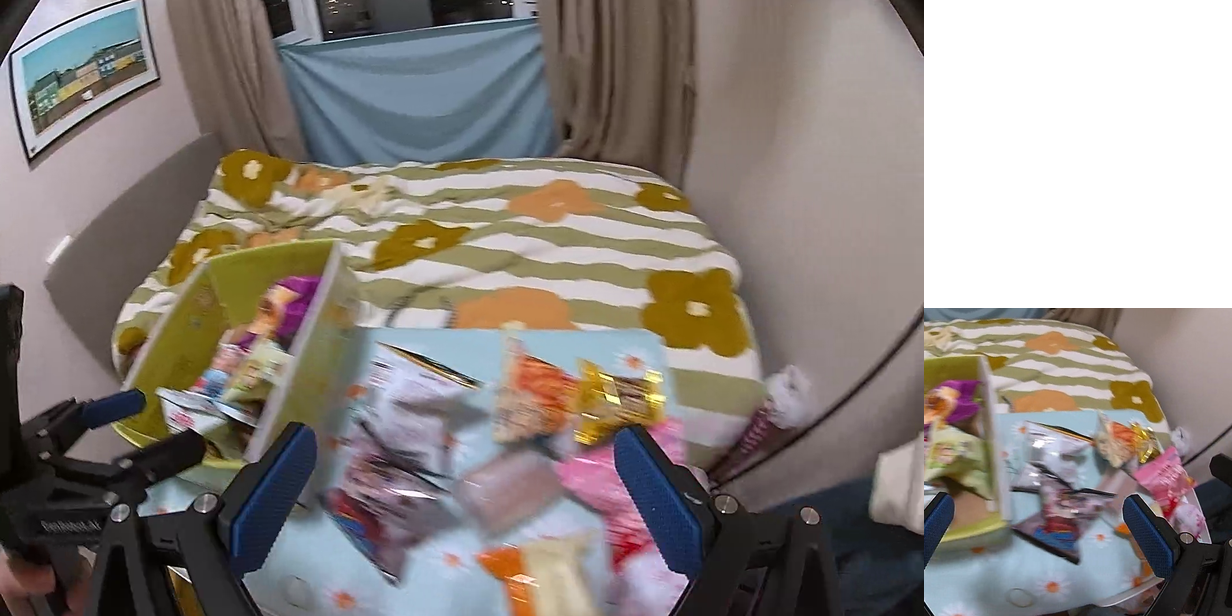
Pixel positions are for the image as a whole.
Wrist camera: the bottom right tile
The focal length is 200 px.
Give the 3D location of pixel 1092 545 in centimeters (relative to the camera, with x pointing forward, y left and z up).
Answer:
(31.0, -2.8, -13.7)

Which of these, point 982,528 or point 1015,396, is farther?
point 1015,396

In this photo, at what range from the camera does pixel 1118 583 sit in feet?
0.94

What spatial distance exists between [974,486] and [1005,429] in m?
0.14

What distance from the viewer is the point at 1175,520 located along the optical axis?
0.35 metres

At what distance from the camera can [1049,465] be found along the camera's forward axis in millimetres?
293

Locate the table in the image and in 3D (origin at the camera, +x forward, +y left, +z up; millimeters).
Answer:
(988, 589), at (226, 116, -190)

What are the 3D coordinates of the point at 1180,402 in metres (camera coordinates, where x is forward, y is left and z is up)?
(0.952, -0.571, 0.298)

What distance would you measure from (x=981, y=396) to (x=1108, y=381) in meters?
0.68

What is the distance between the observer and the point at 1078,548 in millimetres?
301

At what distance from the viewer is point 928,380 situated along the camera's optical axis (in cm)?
27.7

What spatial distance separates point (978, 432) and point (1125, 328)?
1.38m

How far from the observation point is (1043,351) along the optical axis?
842 millimetres

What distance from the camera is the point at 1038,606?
23.5 centimetres

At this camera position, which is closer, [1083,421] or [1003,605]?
[1003,605]

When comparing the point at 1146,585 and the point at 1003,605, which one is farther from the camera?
the point at 1146,585

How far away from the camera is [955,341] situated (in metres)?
0.72

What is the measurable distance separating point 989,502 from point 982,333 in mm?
951
